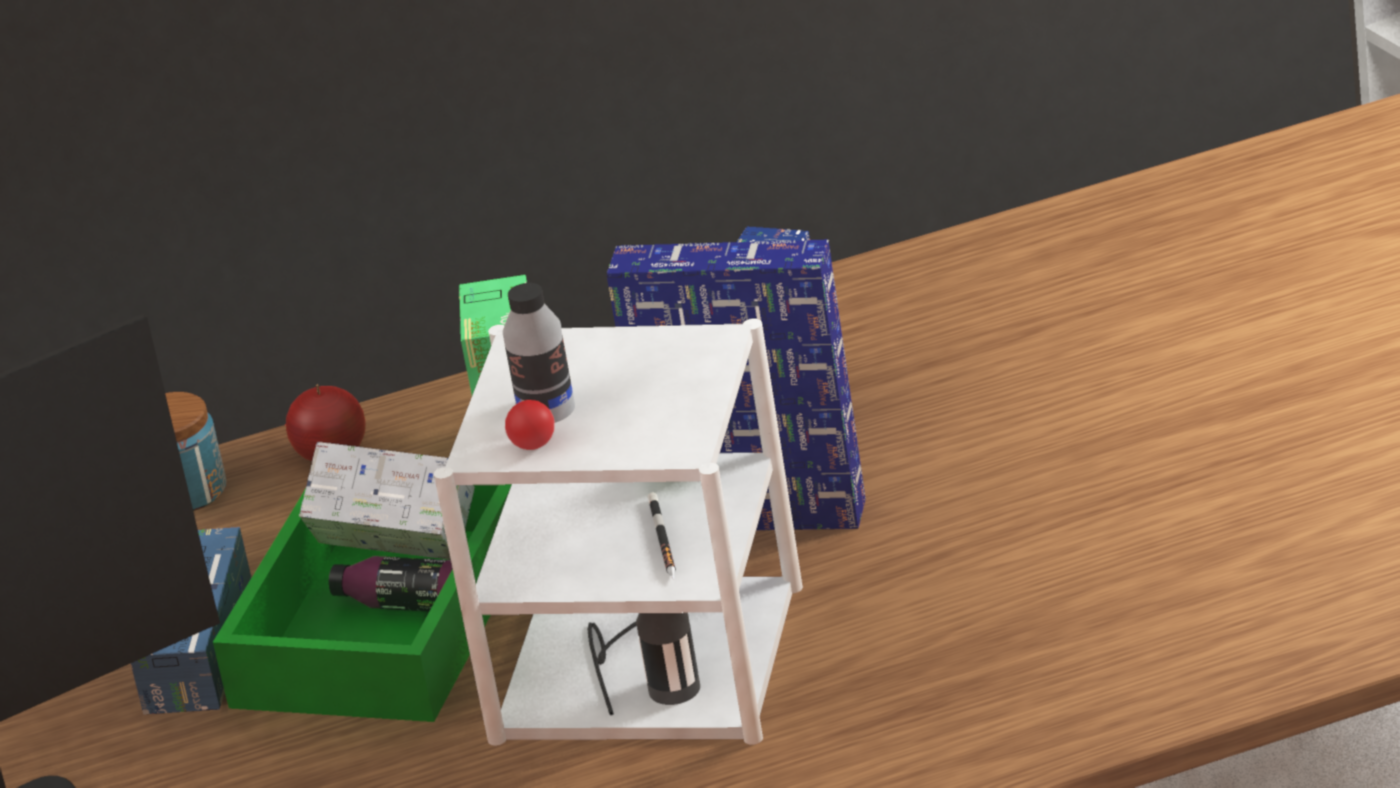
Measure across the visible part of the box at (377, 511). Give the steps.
Actual span ≈ 9.3 cm
Opposite edges: (373, 549), (385, 450)
Span in pixels = √((385 - 373)² + (549 - 450)²) = 100 px
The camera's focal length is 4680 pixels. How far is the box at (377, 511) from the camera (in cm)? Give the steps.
Depth = focal length · actual span / span in pixels = 4680 · 9.3 / 100 = 435.2 cm
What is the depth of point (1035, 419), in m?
4.46
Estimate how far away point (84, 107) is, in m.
4.72
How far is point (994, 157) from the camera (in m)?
5.10
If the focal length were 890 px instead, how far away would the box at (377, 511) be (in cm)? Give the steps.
Depth = focal length · actual span / span in pixels = 890 · 9.3 / 100 = 82.8 cm
